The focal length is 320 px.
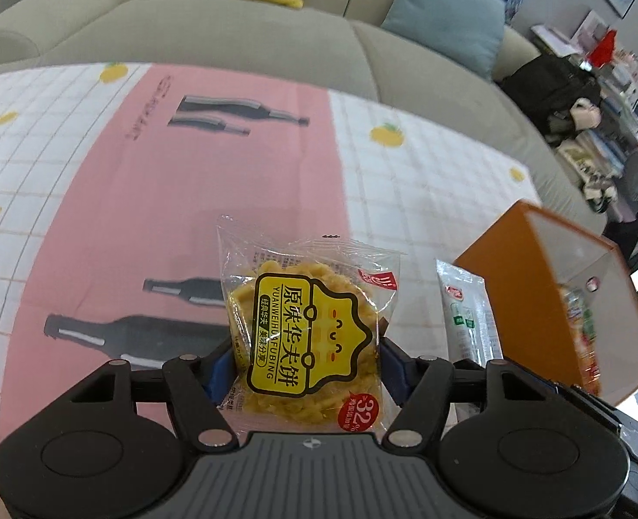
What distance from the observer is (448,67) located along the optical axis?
809 mm

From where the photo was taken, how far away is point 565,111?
79.7 cm

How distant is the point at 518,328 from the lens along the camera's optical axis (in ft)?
0.794

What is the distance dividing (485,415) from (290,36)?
2.365 feet

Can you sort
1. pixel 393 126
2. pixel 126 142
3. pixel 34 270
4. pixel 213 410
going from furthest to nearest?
pixel 393 126 → pixel 126 142 → pixel 34 270 → pixel 213 410

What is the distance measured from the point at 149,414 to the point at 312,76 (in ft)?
1.789

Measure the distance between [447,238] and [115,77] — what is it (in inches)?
20.51

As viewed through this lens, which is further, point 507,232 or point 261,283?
point 507,232

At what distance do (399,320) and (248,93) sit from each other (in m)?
0.361

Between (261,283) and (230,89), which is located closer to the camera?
(261,283)

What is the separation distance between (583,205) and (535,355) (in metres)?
0.920

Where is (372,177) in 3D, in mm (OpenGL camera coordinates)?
(66, 100, -383)

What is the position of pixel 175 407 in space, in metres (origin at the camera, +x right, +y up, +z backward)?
(-0.035, -0.036, -0.068)

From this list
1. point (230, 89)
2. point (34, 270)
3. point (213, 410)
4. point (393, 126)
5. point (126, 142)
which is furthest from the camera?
point (393, 126)

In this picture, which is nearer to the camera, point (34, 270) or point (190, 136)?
point (34, 270)

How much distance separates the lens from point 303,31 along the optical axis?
1.968 feet

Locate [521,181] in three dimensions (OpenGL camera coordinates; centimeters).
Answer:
(42.5, 16.5, -56.6)

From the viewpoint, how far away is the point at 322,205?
0.329 metres

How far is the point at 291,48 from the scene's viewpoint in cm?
53.4

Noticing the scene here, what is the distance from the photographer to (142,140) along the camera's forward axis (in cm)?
30.2

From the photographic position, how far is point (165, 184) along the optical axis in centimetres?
28.1

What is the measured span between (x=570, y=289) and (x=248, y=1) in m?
0.964

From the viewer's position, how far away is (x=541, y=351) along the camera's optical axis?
21.3 centimetres
